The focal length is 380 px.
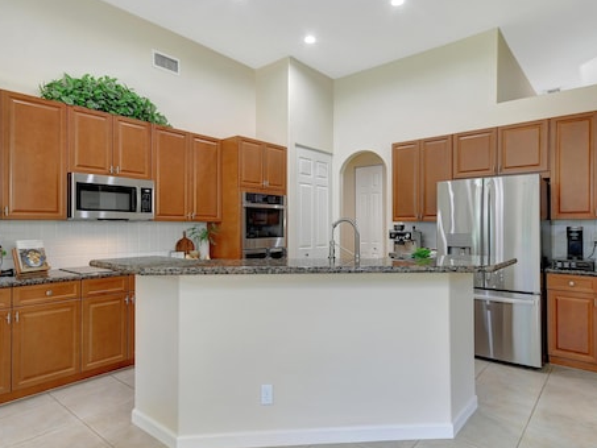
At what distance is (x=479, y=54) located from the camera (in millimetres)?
4569

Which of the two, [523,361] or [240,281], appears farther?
[523,361]

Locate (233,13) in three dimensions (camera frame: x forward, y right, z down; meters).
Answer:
(4.13, -0.71, -2.31)

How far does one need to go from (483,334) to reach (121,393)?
3.38 meters

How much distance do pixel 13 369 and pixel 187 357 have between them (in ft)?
5.29

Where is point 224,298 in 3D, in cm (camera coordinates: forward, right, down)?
(227, -44, 44)

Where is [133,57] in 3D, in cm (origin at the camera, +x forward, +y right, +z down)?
(416, -182, -184)

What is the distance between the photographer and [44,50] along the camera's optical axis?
3489 millimetres

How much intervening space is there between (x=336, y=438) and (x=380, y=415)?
30 cm

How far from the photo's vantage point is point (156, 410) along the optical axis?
8.02 feet

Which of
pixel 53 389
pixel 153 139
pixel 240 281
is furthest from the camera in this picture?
pixel 153 139

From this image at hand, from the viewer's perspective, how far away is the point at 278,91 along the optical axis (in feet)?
17.3

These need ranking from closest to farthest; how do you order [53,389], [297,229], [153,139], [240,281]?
[240,281]
[53,389]
[153,139]
[297,229]

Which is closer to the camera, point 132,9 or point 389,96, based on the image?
point 132,9

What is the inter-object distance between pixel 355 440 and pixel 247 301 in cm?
106

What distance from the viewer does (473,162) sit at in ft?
14.3

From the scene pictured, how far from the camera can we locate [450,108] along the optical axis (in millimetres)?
4837

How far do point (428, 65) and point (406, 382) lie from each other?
418 cm

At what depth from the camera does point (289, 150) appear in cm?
518

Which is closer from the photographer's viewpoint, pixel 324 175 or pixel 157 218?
pixel 157 218

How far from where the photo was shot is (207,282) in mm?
2252

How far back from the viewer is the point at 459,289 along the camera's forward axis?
2501 mm

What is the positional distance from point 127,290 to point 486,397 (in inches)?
124
